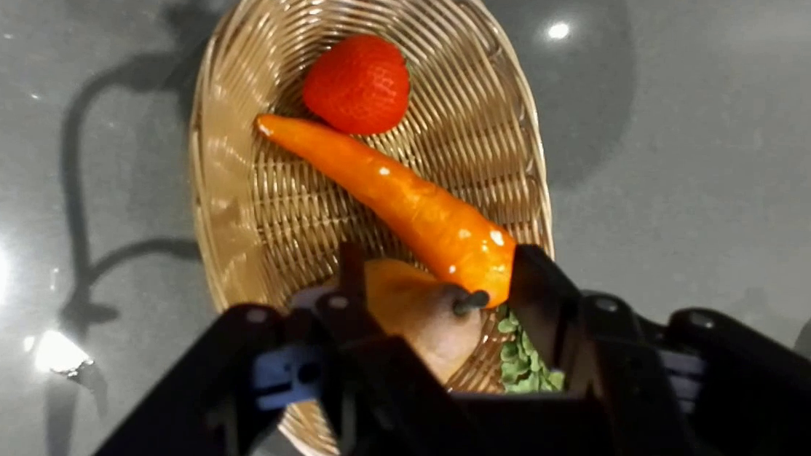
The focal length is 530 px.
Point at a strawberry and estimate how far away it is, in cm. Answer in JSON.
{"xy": [356, 85], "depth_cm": 22.6}
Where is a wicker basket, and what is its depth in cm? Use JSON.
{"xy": [226, 205], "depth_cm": 21.7}
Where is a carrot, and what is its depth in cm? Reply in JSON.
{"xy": [400, 201], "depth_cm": 24.0}
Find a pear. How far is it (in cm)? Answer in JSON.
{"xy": [426, 311], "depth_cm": 17.8}
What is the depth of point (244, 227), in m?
0.242
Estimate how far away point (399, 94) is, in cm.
23.2
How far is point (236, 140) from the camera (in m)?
0.228
